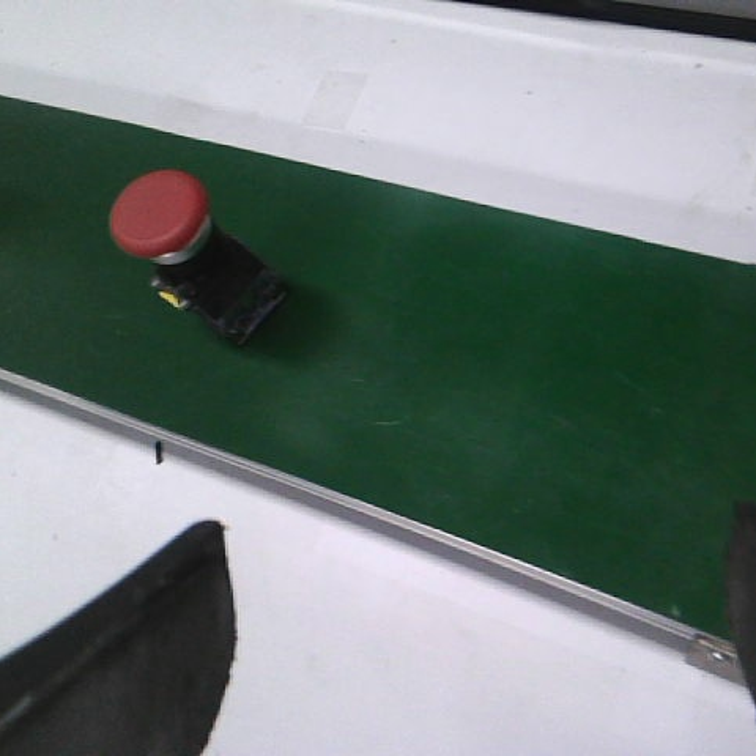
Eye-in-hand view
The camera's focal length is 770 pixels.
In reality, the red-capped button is 0.036m wide.
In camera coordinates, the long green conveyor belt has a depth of 0.309m.
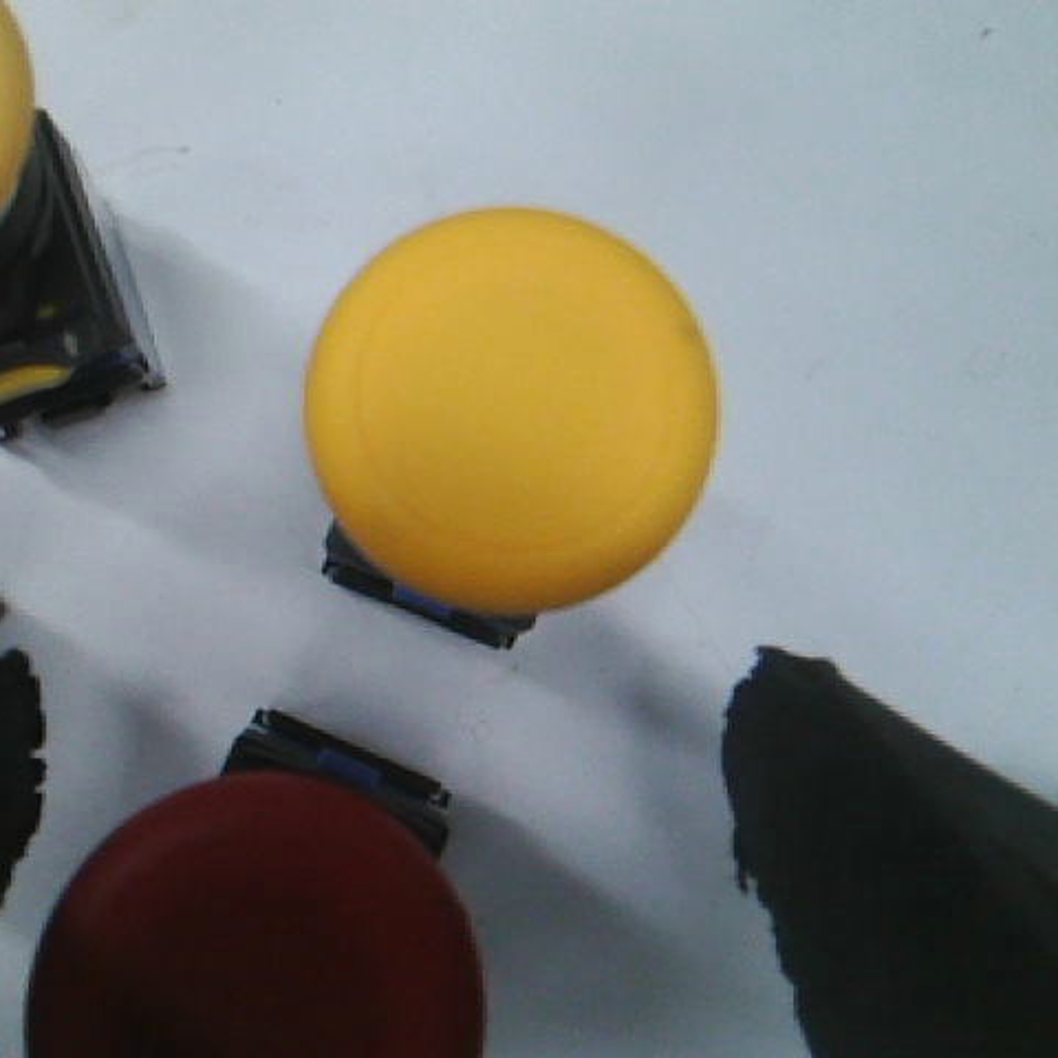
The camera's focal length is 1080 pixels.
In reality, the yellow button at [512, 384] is 0.037m wide.
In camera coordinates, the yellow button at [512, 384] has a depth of 0.098m.
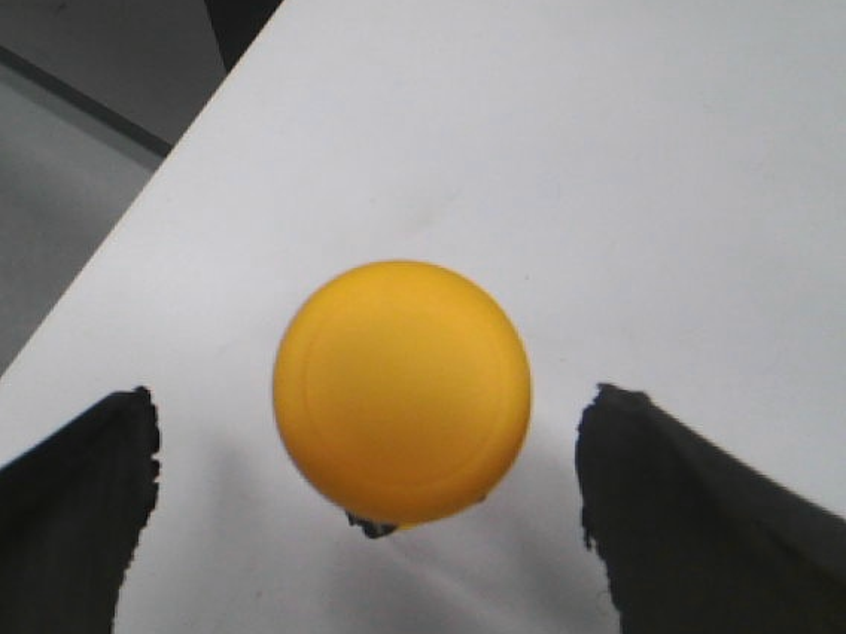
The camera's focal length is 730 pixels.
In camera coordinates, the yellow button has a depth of 0.108m.
